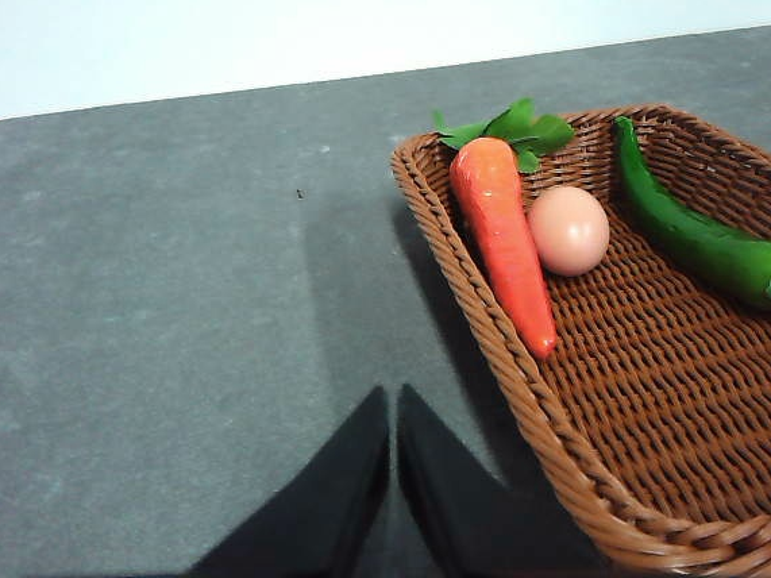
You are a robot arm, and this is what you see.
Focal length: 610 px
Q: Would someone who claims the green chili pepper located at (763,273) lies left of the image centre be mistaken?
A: Yes
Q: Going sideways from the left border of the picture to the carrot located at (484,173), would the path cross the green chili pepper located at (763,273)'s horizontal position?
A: No
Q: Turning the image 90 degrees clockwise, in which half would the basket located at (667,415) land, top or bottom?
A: Bottom
